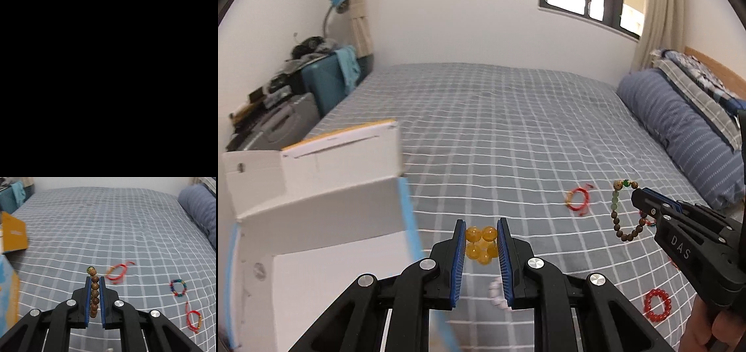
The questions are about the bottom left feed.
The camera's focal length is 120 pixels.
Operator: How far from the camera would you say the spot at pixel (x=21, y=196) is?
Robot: 74 centimeters.
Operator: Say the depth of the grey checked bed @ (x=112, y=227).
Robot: 55 centimeters.
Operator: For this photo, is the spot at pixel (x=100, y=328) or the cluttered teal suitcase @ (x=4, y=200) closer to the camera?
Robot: The spot at pixel (x=100, y=328).
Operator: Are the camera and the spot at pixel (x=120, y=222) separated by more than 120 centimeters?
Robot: No.
